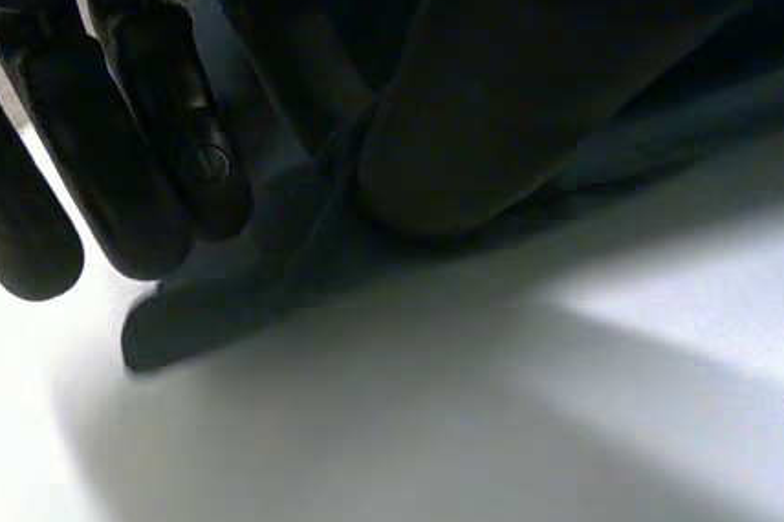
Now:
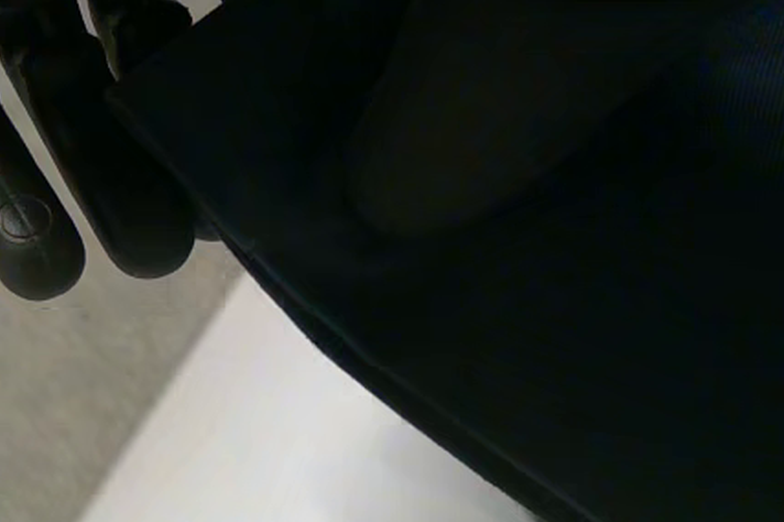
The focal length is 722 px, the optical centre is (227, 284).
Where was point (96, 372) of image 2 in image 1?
out of view
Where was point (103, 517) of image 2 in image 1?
out of view
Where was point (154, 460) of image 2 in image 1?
out of view
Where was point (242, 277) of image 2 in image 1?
hidden
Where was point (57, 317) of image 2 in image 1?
out of view
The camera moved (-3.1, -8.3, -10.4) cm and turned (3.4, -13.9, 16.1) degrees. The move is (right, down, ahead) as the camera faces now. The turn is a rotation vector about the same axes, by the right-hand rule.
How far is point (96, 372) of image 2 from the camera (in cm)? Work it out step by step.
In image 1: out of view, so can't triangulate
Estimated depth: about 64.1 cm
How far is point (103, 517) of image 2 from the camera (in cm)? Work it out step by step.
In image 1: out of view, so can't triangulate
Estimated depth: about 61.4 cm
